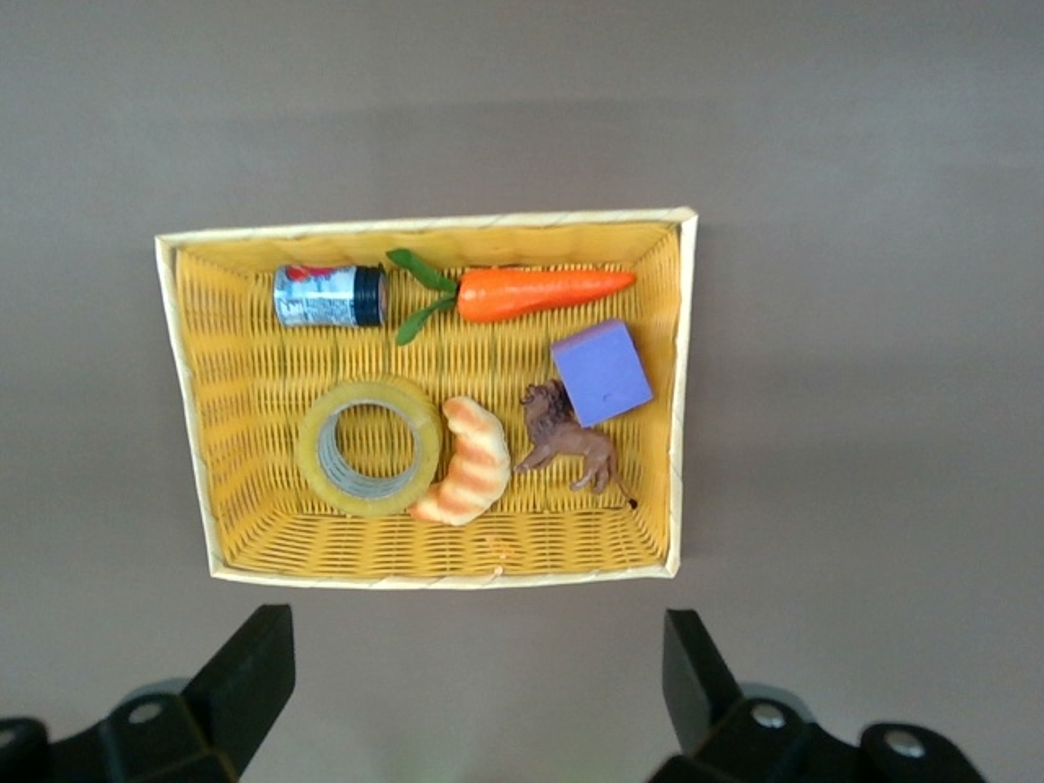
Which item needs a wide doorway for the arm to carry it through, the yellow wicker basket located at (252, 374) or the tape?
the yellow wicker basket

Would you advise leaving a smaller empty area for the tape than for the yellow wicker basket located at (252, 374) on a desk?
yes

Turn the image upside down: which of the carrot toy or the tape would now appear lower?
the carrot toy

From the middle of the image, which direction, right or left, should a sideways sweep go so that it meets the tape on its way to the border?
left

